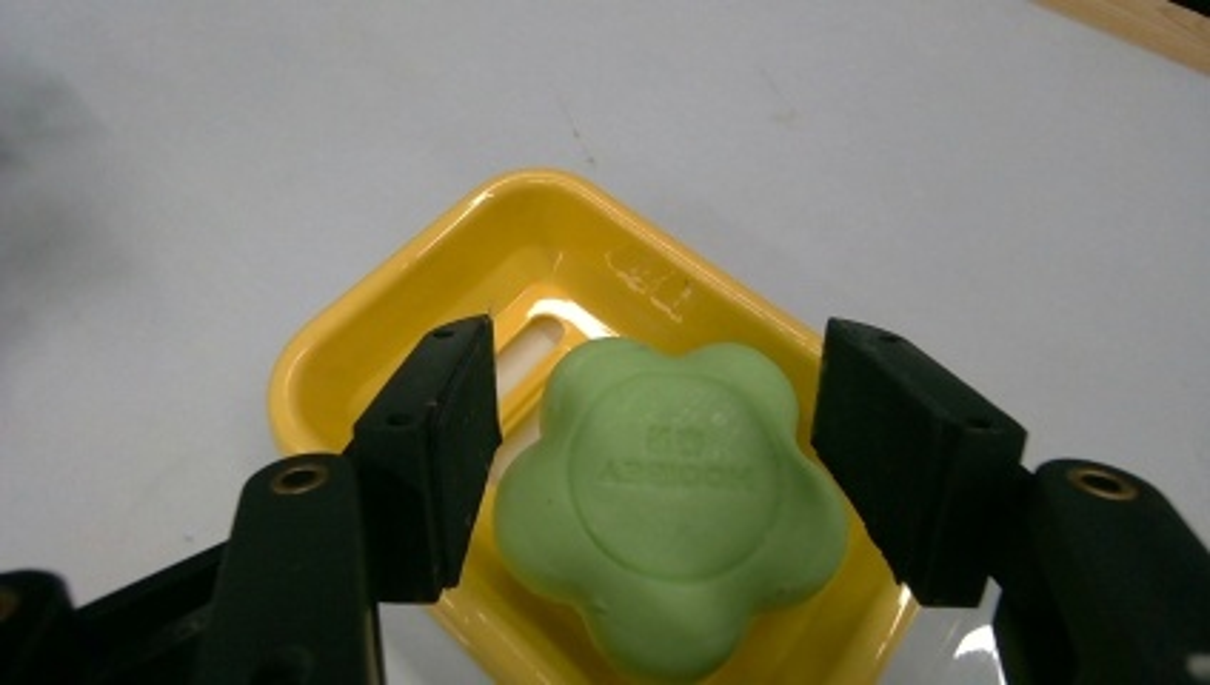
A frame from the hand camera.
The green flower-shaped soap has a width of 5.7 centimeters.
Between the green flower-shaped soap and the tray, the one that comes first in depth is the green flower-shaped soap.
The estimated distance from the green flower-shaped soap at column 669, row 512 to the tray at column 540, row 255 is 8.7 centimeters.
